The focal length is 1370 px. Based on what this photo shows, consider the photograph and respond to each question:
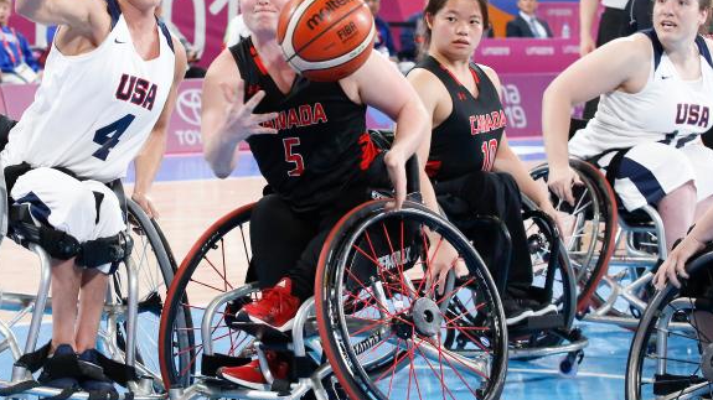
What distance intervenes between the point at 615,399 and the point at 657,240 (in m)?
0.70

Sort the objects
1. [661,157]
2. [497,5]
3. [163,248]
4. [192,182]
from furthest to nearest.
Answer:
[497,5] → [192,182] → [661,157] → [163,248]

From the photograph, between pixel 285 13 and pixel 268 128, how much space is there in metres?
0.35

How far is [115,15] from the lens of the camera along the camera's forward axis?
4.02 meters

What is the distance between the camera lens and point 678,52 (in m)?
5.29

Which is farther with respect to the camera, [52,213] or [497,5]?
[497,5]

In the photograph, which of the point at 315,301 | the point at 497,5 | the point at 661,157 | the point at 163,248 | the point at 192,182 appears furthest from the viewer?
the point at 497,5

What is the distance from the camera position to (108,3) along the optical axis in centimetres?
403

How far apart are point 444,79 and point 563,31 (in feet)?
37.7

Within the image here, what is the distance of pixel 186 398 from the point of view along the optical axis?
3.90m

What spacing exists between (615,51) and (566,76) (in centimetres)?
25

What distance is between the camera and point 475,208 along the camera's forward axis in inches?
178

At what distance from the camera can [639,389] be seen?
3.73 meters

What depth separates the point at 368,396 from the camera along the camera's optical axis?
11.6 feet

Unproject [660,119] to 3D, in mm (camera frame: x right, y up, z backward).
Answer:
(1161, 308, -5237)

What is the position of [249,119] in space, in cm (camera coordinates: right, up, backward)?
(-29, 22, -374)

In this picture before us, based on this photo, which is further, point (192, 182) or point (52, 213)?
point (192, 182)

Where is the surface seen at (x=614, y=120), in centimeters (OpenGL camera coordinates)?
(100, 31, -533)

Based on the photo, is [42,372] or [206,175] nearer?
[42,372]

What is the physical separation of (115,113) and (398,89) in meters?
0.84

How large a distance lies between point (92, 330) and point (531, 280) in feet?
4.92

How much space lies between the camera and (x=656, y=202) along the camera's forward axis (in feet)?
16.9

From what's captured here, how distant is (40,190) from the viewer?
154 inches
